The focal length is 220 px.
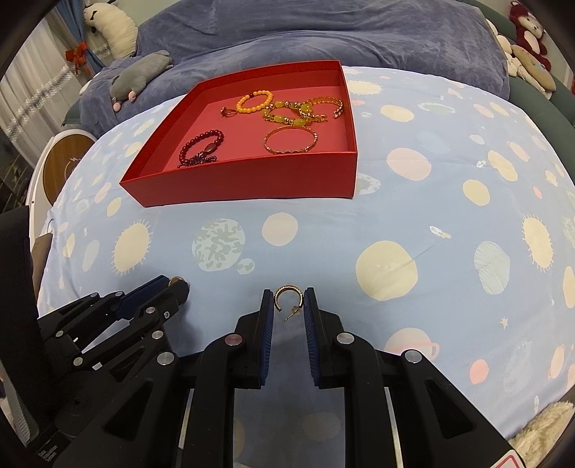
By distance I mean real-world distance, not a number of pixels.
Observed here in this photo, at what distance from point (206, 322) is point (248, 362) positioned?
97 mm

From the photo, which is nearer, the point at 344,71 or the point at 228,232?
the point at 228,232

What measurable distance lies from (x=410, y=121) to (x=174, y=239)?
0.308 m

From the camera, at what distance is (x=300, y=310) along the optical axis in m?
0.146

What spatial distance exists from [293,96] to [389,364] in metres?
0.344

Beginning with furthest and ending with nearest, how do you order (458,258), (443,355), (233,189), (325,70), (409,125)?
(325,70), (409,125), (233,189), (458,258), (443,355)

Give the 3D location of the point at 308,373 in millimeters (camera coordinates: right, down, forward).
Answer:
(13, 85, 126)

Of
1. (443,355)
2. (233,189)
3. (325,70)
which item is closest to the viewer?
(443,355)

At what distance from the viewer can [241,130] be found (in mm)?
261

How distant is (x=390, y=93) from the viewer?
0.263 meters

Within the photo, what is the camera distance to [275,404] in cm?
11.9

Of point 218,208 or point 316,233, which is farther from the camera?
point 218,208

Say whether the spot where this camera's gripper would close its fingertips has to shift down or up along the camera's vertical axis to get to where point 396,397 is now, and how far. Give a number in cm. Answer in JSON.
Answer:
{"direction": "down", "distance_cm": 2.1}

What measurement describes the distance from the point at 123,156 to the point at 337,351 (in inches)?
18.79

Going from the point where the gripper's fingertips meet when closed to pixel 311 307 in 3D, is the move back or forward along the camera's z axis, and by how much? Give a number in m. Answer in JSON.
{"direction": "back", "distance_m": 0.025}

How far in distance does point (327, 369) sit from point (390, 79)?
1.448 ft

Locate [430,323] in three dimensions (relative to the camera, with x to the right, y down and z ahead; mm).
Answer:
(97, 55, 123)

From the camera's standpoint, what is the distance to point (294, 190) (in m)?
0.182

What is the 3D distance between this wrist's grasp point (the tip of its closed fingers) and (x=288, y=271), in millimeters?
37

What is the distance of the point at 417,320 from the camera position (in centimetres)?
12.6

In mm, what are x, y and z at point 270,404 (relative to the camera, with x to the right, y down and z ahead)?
(-12, 107, 119)

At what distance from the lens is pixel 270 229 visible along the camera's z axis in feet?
0.597

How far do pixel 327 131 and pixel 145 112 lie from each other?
53.5 cm

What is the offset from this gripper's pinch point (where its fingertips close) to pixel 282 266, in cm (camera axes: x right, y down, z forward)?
(-0.6, -1.9, 3.6)

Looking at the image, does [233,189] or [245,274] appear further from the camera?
[233,189]

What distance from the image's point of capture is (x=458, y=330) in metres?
0.115

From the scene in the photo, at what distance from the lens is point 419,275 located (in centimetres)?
14.1
